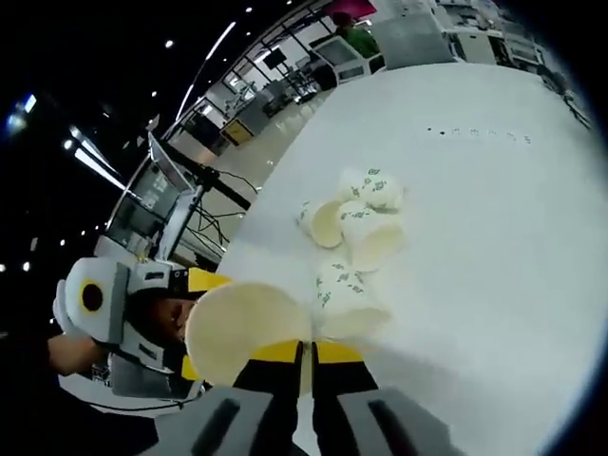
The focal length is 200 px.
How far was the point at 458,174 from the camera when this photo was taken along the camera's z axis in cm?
23.9

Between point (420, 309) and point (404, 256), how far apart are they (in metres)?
0.08

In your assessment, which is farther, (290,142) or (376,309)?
(290,142)

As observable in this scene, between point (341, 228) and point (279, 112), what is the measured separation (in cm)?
522.5

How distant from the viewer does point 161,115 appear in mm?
3616

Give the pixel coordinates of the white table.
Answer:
(494,190)

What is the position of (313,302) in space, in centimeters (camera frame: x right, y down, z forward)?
(1.2, 9.1, 30.1)

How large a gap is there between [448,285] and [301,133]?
2.301 ft

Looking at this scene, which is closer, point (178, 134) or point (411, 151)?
point (411, 151)

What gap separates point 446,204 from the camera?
0.24 m

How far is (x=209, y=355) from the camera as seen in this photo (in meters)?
0.10

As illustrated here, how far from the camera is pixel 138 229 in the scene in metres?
4.29

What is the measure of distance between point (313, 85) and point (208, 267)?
166.35 inches

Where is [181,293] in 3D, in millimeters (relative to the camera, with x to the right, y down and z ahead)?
(-104, 41, 141)

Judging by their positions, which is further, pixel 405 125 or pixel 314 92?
pixel 314 92

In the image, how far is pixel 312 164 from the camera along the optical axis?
0.51 m

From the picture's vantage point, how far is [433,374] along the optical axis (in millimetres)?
152

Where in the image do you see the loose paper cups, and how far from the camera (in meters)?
(353, 247), 0.246 meters

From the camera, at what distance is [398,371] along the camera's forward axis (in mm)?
179
